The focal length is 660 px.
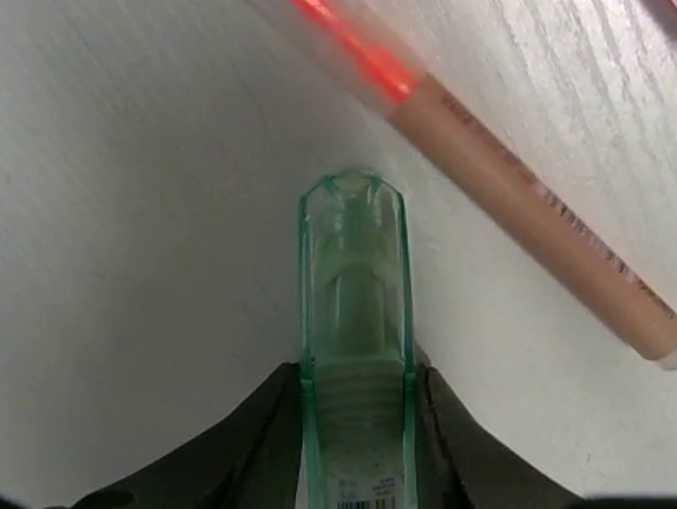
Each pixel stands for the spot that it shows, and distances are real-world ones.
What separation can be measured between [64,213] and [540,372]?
10.7 centimetres

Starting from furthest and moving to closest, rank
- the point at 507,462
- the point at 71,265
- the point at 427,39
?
the point at 71,265 → the point at 427,39 → the point at 507,462

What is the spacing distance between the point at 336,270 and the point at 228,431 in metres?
0.039

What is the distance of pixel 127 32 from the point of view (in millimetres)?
124

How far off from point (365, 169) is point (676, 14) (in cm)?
6.1

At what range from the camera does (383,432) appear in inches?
5.21

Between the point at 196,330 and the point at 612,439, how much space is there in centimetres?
10.0

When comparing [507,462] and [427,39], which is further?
[427,39]

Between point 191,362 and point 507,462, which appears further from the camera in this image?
point 191,362

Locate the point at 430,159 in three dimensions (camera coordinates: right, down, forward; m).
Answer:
(0.018, -0.018, 0.128)

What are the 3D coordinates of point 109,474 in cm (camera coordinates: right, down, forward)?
(-5.7, 5.5, 16.2)

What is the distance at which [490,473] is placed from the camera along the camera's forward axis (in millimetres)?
83

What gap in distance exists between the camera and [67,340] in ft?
0.488

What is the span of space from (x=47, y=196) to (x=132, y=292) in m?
0.025

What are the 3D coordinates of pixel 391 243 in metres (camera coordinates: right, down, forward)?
(0.011, -0.002, 0.129)

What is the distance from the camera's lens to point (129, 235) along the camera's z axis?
0.454 feet

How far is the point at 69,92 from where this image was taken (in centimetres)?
12.9

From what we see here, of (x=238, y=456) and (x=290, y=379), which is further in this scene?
(x=290, y=379)

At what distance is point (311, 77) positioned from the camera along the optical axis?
12.4 centimetres

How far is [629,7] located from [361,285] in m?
0.069

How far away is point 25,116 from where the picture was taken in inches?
5.16

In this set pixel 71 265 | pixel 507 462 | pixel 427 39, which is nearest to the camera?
pixel 507 462

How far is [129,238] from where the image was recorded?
139mm
